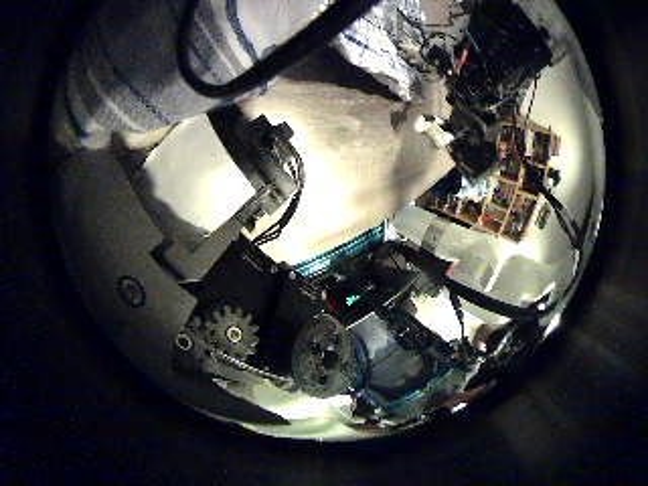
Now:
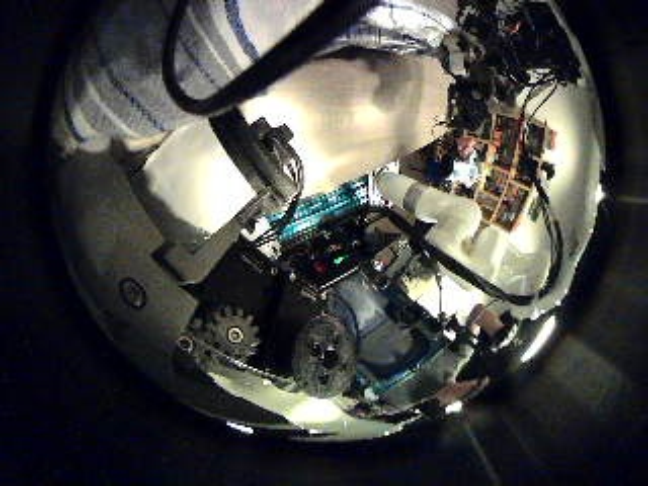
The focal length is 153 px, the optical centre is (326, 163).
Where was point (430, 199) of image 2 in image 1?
[451, 239]
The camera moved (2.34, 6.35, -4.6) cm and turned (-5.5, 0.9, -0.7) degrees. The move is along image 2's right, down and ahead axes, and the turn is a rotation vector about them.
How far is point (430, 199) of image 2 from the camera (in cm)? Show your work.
Same point in image 1: (451, 239)
Lens distortion: too large to triangulate
Depth ≈ 33.6 cm
